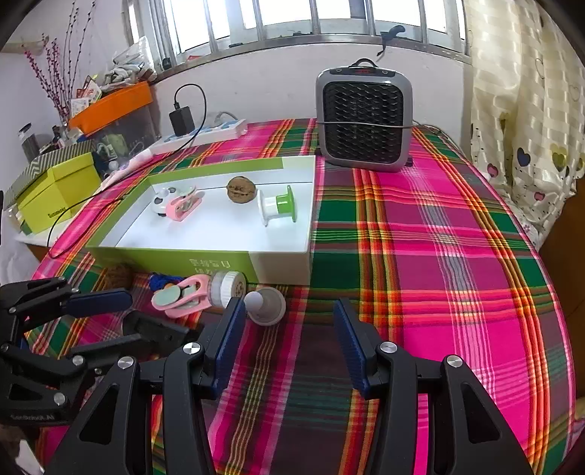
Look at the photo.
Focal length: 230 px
How far from the camera would you say pixel x=201, y=239 is?
Approximately 8.5in
Find the distance between pixel x=358, y=82 and the camera.
Approximately 8.1in
please estimate depth for pixel x=251, y=433
Approximately 3.7in
How far from pixel x=249, y=86 is pixel x=251, y=433?
Approximately 26.4in
Give me the range from the camera to pixel x=138, y=271.
Approximately 7.5in
Depth of pixel x=237, y=140 from the viewer?
Approximately 17.1in
